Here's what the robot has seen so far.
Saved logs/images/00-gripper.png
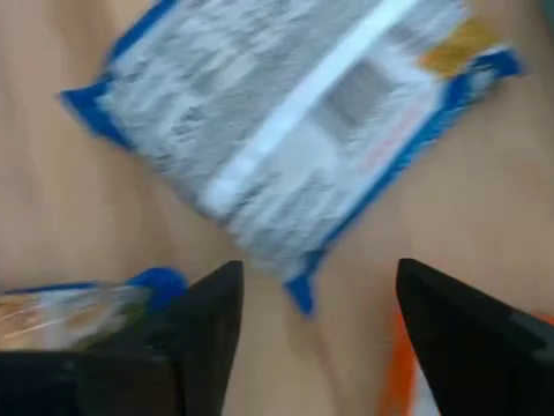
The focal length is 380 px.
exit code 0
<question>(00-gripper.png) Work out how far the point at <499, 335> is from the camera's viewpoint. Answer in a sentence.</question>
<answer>The point at <499, 335> sits about 0.062 m away.</answer>
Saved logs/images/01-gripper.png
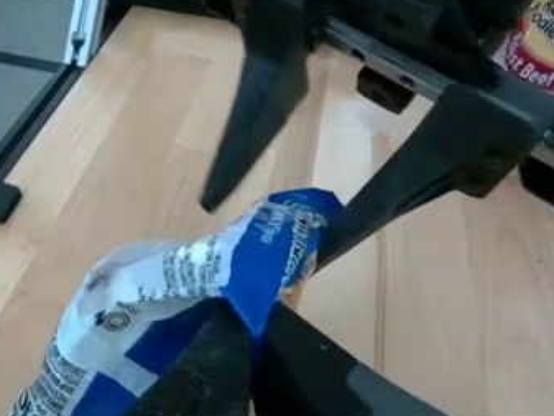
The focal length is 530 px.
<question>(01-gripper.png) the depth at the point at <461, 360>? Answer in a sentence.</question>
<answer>That's 0.269 m.</answer>
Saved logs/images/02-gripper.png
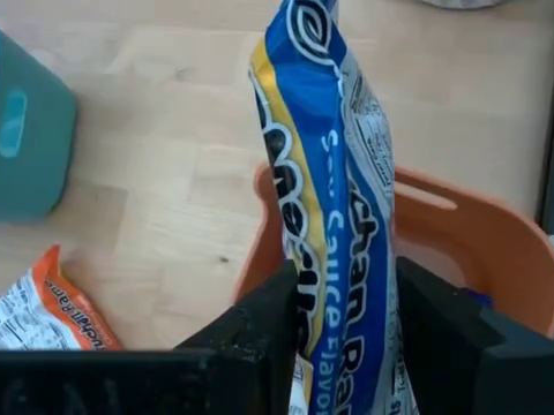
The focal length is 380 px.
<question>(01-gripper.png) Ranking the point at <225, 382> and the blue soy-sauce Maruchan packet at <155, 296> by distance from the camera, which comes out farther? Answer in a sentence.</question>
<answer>The blue soy-sauce Maruchan packet at <155, 296> is more distant.</answer>
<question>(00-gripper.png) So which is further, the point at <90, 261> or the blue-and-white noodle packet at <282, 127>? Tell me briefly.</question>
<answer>The point at <90, 261>.</answer>
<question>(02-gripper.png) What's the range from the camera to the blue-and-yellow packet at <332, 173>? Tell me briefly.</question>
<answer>Around 0.075 m.</answer>
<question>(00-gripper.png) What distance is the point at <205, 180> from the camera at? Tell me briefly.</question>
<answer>Close to 0.116 m.</answer>
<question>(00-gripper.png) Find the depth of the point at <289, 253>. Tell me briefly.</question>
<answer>0.119 m from the camera.</answer>
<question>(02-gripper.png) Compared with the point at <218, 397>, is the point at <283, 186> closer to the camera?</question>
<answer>No</answer>
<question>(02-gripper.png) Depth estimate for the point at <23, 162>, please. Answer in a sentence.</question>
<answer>The camera is 0.265 m from the point at <23, 162>.</answer>
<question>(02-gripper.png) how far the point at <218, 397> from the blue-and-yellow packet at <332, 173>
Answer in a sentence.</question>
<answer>My estimate is 0.048 m.</answer>
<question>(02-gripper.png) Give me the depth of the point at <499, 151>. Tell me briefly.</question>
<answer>Roughly 0.228 m from the viewpoint.</answer>
